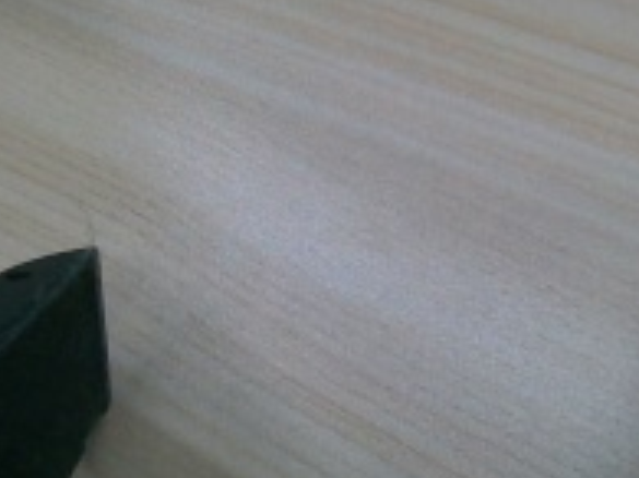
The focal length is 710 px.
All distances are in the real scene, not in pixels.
spatial distance the spot at column 247, row 135 to the spot at column 178, row 391: 4.3 cm
3D distance between the spot at column 80, row 387 and the spot at column 273, row 361: 3.0 cm
estimated depth of the spot at column 303, row 243: 10.9 cm
line length the spot at column 630, row 122 to the spot at column 381, row 420: 6.5 cm
